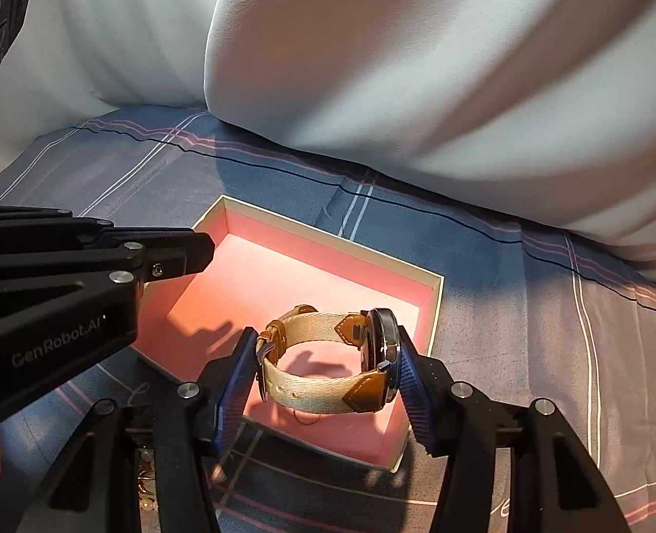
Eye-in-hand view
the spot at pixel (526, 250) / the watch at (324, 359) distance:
11 inches
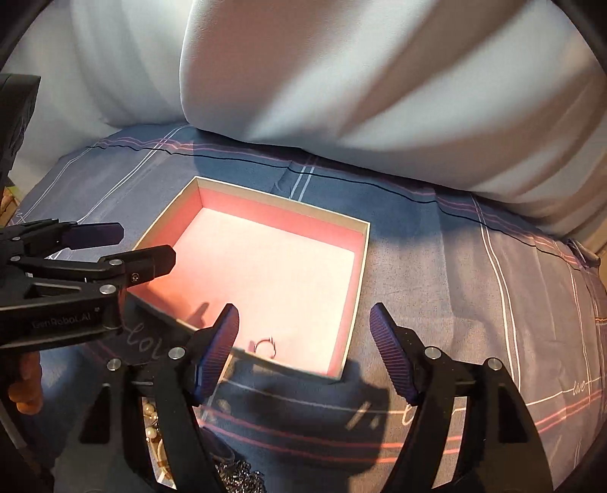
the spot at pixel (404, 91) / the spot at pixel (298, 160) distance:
8 inches
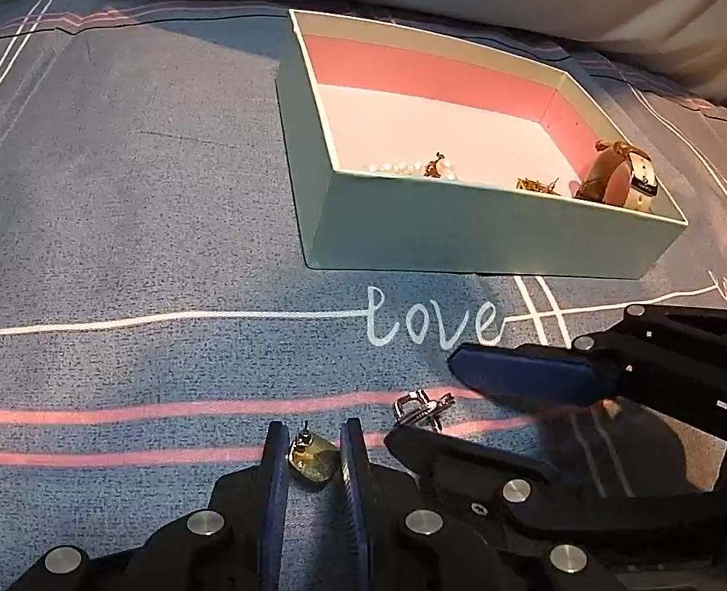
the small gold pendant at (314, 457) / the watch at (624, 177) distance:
8 inches
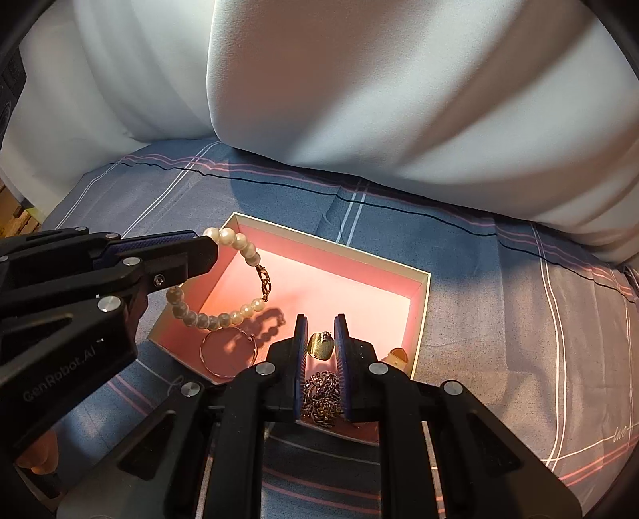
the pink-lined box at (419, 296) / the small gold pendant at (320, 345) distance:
5 inches
